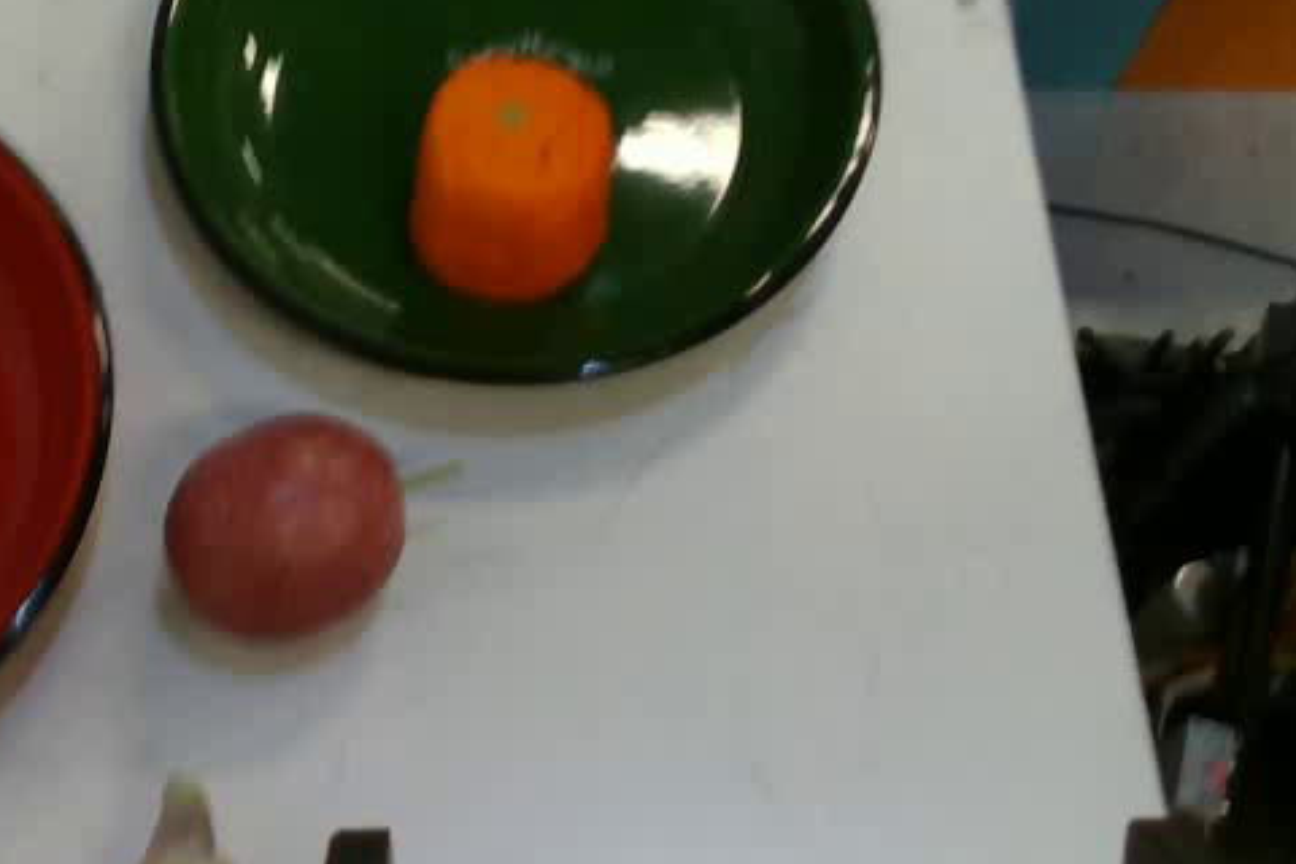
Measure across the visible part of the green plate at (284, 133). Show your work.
Real span ≈ 21.3 cm
Opposite edges: (166, 163), (868, 163)
Span in the image = 868 − 166 = 702 px
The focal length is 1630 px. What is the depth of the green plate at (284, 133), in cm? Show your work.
Depth = focal length × real span ÷ span in the image = 1630 × 21.3 ÷ 702 = 49.5 cm
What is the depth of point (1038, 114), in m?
1.30
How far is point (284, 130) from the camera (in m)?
0.53
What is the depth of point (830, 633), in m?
0.47
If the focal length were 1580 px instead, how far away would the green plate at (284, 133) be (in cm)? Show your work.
Depth = focal length × real span ÷ span in the image = 1580 × 21.3 ÷ 702 = 47.9 cm
